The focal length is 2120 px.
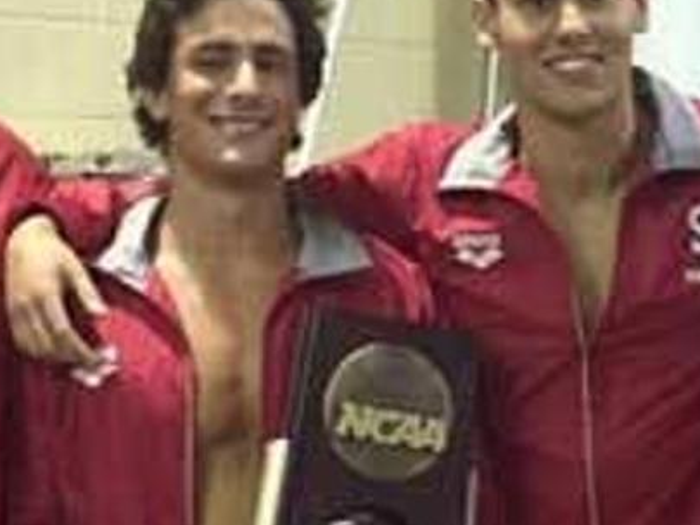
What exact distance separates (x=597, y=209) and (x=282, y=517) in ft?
1.63

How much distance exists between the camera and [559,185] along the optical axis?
7.26 ft

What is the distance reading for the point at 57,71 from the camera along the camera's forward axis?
12.3ft

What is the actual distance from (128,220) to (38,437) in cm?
25

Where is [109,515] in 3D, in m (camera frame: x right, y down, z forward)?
(-0.23, 0.24, 1.99)

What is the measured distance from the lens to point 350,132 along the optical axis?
176 inches

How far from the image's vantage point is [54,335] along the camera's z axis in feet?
6.56

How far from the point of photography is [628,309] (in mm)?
2119

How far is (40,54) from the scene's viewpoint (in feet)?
12.2

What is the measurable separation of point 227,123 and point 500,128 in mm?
357

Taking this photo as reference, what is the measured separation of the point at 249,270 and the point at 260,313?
2.1 inches

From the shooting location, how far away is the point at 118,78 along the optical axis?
3910 millimetres

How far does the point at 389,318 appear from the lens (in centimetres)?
204

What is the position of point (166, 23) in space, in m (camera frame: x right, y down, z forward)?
(-0.18, -0.24, 2.12)

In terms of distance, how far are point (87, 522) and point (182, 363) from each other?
176 mm

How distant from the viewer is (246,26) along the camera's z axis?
82.1 inches

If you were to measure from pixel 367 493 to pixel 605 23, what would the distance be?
0.54 metres

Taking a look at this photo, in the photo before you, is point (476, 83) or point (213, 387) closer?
point (213, 387)

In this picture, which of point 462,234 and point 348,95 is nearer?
point 462,234

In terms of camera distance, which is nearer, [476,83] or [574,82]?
[574,82]

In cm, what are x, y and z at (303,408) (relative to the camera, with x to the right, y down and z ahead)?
(-4, 14, 198)
